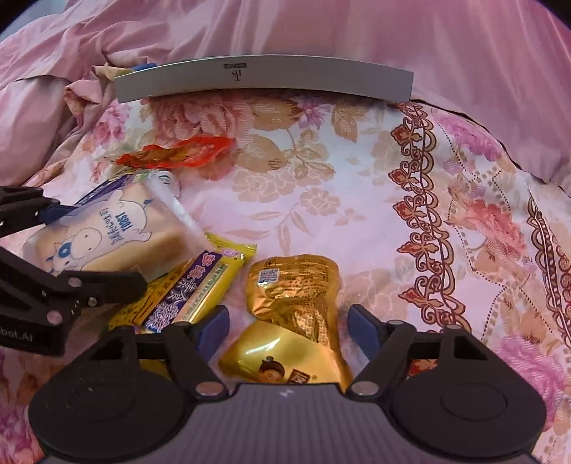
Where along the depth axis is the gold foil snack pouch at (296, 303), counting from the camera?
~132 mm.

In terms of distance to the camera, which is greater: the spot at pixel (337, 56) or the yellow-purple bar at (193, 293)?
The spot at pixel (337, 56).

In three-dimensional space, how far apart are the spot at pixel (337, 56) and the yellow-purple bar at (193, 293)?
~497 mm.

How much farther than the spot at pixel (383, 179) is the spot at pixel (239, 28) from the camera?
~131 mm.

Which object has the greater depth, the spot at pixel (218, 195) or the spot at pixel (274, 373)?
The spot at pixel (218, 195).

